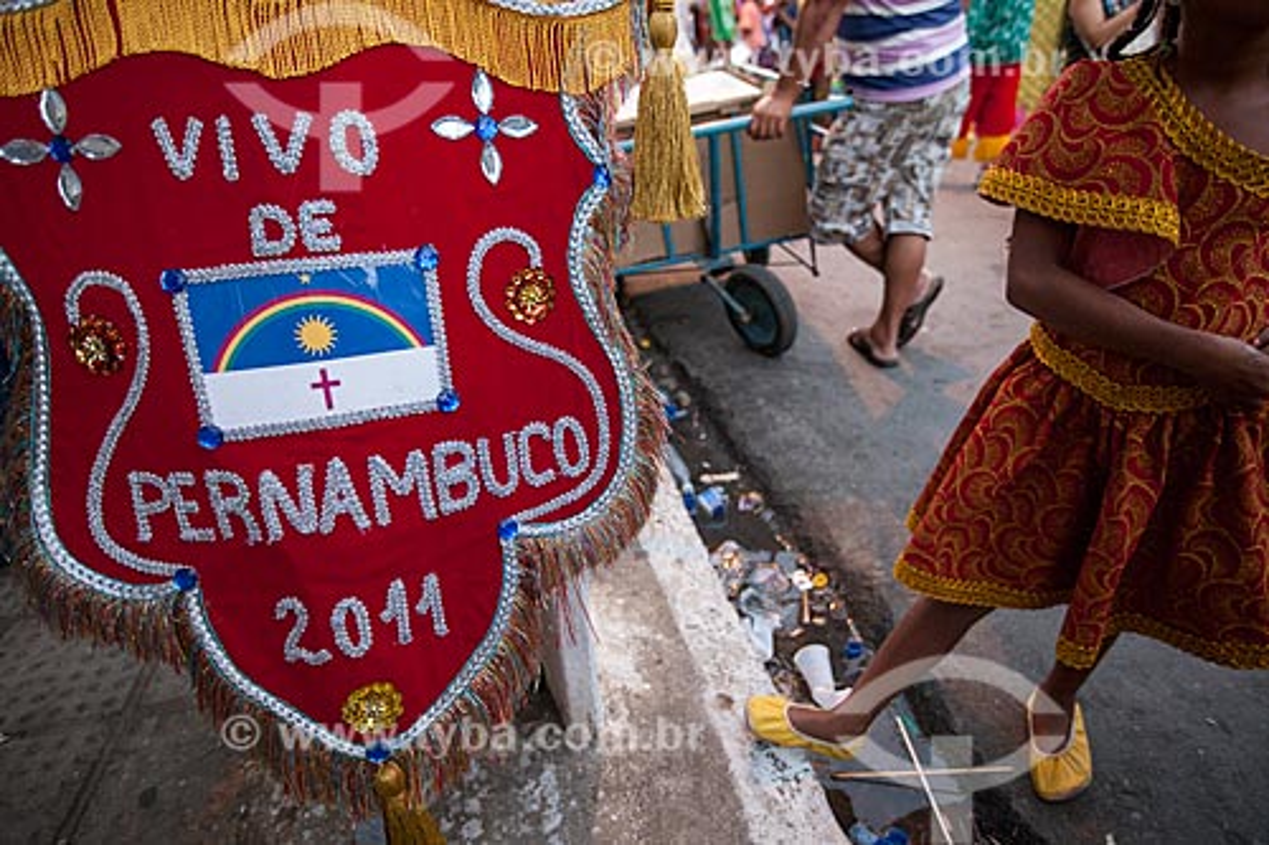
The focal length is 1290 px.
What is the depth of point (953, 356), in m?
3.19
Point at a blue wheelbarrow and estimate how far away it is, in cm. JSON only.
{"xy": [744, 224], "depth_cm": 303.5}
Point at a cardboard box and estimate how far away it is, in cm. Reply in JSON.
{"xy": [757, 186], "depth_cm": 302.8}
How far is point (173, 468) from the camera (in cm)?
143.3
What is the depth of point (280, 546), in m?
1.47
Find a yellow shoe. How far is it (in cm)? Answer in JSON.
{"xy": [782, 729], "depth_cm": 188.3}
